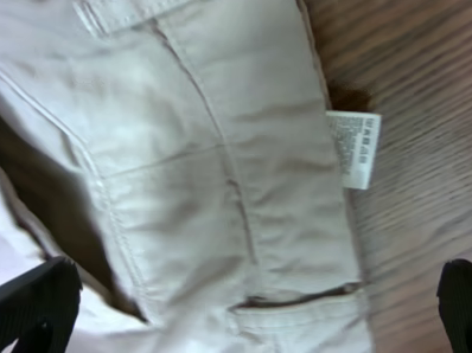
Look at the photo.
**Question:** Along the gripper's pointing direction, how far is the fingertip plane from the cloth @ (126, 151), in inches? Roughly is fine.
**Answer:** 3 inches

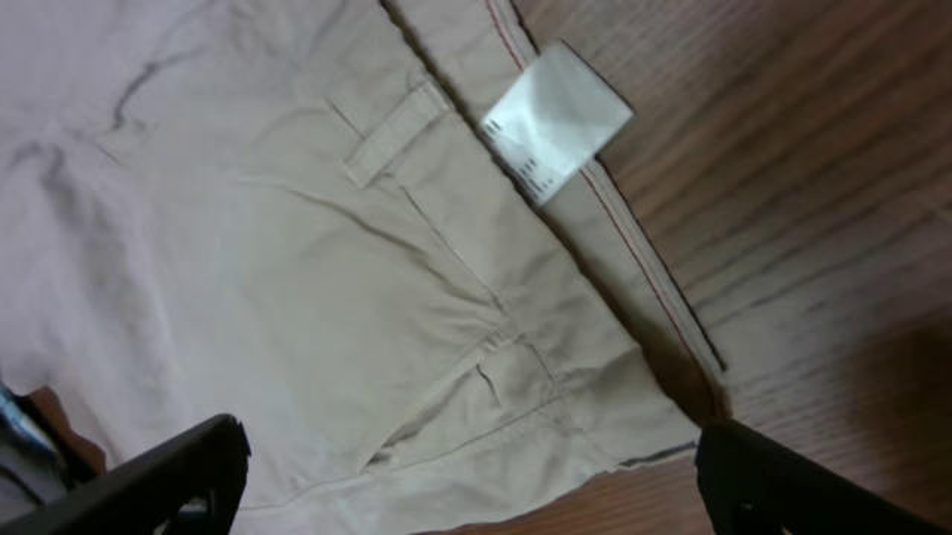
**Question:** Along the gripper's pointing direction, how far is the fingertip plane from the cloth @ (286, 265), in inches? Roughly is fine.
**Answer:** 6 inches

